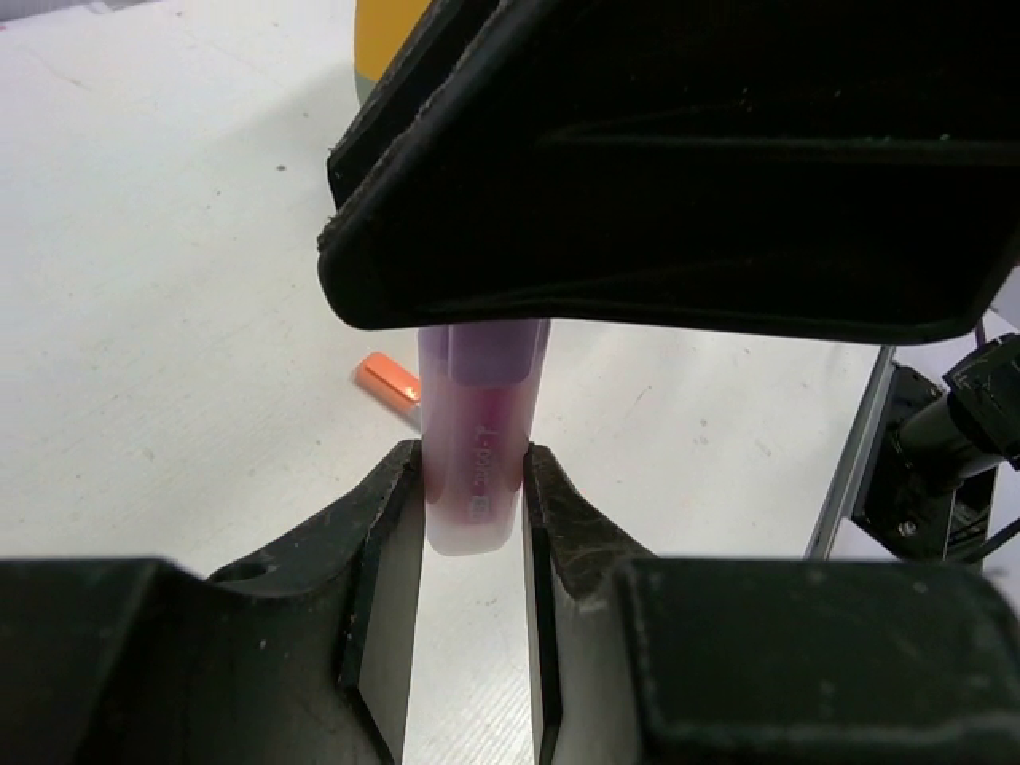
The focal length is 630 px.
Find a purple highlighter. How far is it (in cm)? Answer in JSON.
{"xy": [480, 370], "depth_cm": 10.8}
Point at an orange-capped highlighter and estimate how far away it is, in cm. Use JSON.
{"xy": [380, 375], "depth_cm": 38.9}
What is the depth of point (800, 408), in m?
0.511
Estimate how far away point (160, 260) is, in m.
0.404
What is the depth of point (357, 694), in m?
0.074
